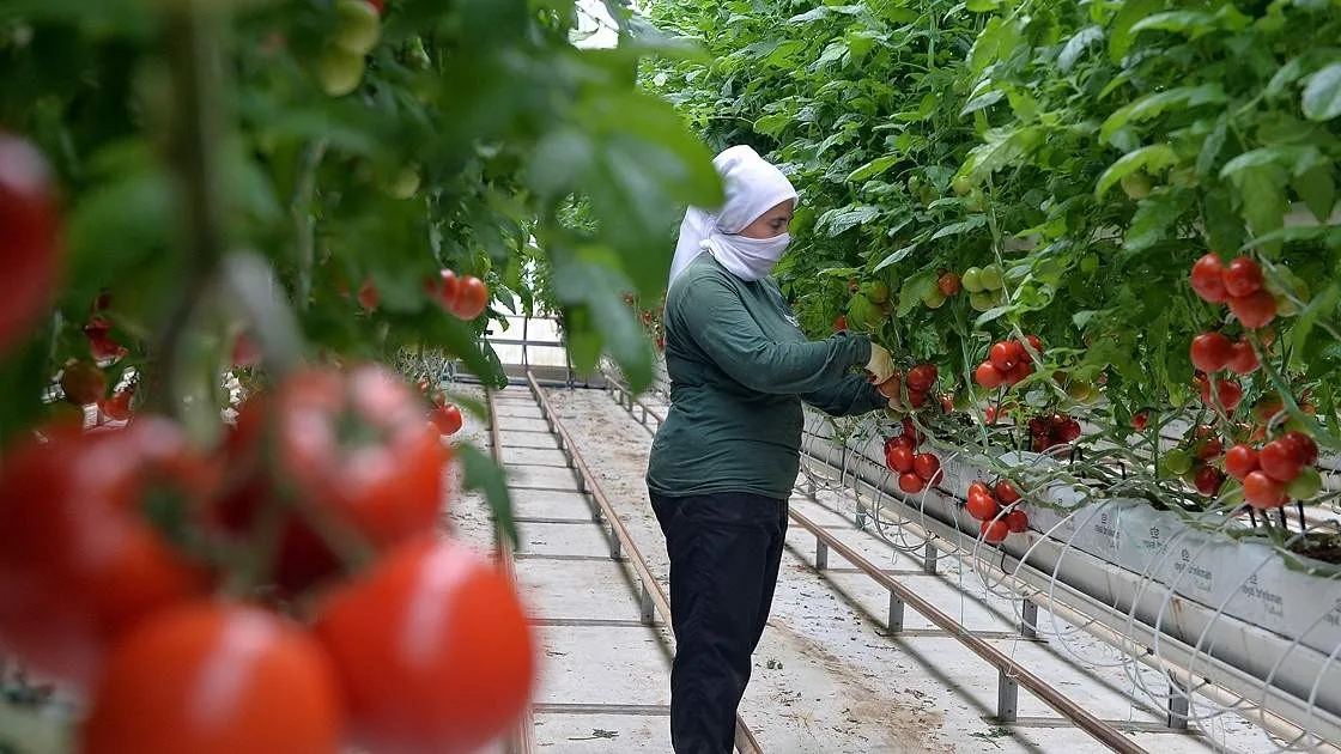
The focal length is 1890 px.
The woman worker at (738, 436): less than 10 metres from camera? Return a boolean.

true

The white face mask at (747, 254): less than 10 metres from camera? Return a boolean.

true

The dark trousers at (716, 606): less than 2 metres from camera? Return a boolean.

false

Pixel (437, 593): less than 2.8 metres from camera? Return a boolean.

true

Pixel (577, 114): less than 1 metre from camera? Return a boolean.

false

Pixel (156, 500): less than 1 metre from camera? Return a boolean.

false

